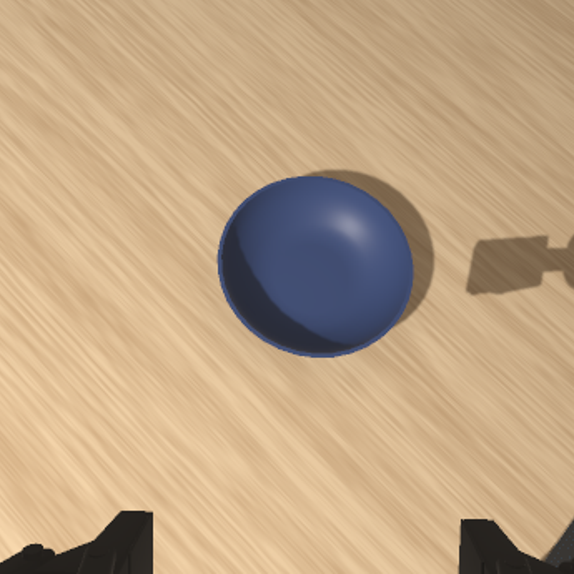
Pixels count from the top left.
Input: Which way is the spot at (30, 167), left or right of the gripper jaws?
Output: left
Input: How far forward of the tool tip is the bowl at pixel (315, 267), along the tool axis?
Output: 329 millimetres
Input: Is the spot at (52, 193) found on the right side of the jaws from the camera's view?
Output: nope
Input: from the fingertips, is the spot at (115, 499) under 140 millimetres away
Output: nope
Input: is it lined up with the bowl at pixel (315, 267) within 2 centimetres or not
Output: nope
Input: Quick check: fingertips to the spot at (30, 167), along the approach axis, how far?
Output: 341 millimetres
